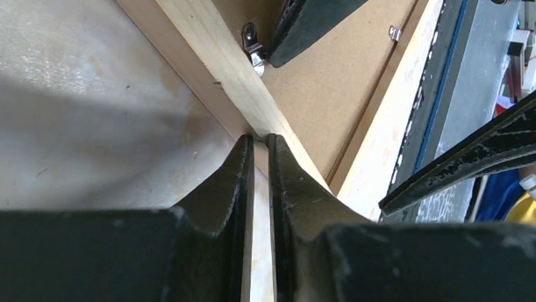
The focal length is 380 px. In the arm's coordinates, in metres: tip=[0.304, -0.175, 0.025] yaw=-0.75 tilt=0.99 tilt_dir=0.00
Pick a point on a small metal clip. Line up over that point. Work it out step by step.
Small metal clip: pixel (396, 32)
Spot straight below the gripper: (261, 145)
Offset right in the image ≈ 0.150 m
Offset up in the image ≈ 0.033 m
Image right, in the arm's axes = (cos(yaw), sin(yaw)) = (cos(-0.75), sin(-0.75)) = (0.732, -0.682)
Image up, in the arm's axes = (-sin(yaw), cos(yaw)) = (0.682, 0.732)
Move = offset right × image right + offset up × image up = 0.150 × (0.732, -0.682) + 0.033 × (0.682, 0.732) = (0.132, -0.078) m
Goal = tip + move = (0.304, -0.175) + (0.132, -0.078) = (0.436, -0.253) m
Distance to move = √(0.132² + (-0.078)²) = 0.153 m
Already lined up (within 0.02 m)? 0.153 ≥ 0.02, so no
